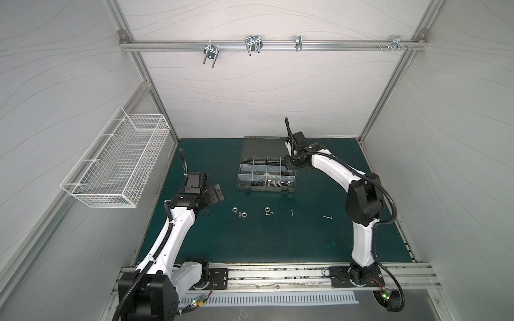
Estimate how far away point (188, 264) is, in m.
0.628
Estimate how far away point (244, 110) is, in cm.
111.0
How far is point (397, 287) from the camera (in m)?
0.720
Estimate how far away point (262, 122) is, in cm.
118.3
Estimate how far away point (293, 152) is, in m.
0.770
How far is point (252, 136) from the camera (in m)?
1.272
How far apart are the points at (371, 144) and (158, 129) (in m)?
1.180
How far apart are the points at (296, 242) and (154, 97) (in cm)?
99.1
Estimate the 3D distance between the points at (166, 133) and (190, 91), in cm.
32.3
